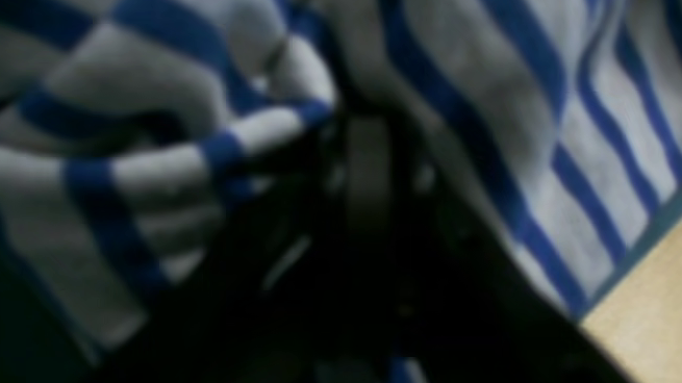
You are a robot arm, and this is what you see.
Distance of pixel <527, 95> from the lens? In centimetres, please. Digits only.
12.0

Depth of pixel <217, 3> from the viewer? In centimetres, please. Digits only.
10.6

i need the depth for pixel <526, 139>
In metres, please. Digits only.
0.123

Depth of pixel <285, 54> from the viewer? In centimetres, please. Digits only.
11.7

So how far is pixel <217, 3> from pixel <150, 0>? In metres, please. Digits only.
0.012

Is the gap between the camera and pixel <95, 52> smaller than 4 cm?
no

